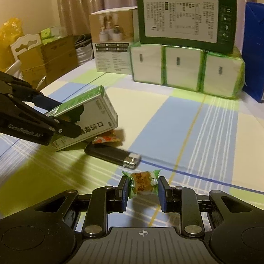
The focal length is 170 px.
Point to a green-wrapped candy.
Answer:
(142, 183)

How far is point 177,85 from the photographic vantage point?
363 millimetres

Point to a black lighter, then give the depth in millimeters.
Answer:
[112,154], 231 millimeters

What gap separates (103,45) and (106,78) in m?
0.10

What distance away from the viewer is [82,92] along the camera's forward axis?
39.8cm

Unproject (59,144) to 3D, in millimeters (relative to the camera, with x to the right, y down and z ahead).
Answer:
(-112, 19, 246)

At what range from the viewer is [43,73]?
97.0 centimetres

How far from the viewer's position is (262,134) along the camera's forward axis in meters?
0.23

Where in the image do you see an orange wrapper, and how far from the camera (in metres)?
[107,138], 0.242 metres

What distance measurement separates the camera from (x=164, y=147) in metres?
0.24

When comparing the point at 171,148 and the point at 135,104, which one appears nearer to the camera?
the point at 171,148

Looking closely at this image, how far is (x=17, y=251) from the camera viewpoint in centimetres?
3.6

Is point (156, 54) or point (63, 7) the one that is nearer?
point (156, 54)

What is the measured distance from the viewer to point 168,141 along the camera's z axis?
246mm

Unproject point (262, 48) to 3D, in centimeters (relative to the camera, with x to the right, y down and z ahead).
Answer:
(26.8, -18.0, 24.7)

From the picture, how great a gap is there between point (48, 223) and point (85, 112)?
0.18 meters

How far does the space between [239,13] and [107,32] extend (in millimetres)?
1114

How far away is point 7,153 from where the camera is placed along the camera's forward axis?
256mm

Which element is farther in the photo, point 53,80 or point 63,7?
point 63,7

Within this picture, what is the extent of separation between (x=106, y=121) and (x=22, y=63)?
113.9cm
